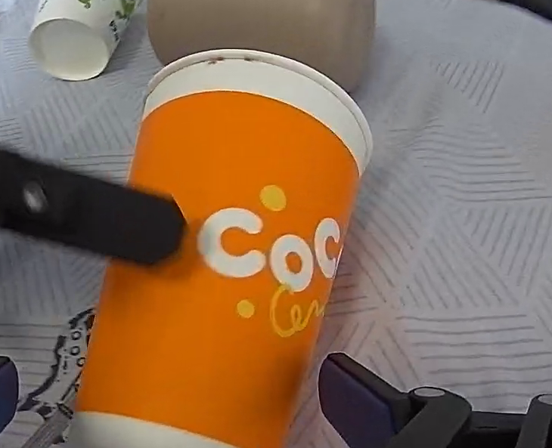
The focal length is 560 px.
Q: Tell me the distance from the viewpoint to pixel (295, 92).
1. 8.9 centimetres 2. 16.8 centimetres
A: 2
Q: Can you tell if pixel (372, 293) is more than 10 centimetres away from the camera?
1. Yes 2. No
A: 1
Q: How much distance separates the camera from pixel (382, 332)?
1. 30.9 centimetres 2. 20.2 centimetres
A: 2
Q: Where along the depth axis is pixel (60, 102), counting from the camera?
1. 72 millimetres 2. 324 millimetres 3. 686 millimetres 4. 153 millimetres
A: 2
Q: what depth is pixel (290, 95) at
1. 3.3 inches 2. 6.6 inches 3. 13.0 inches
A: 2
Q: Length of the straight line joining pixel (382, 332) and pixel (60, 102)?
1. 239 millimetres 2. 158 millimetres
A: 1
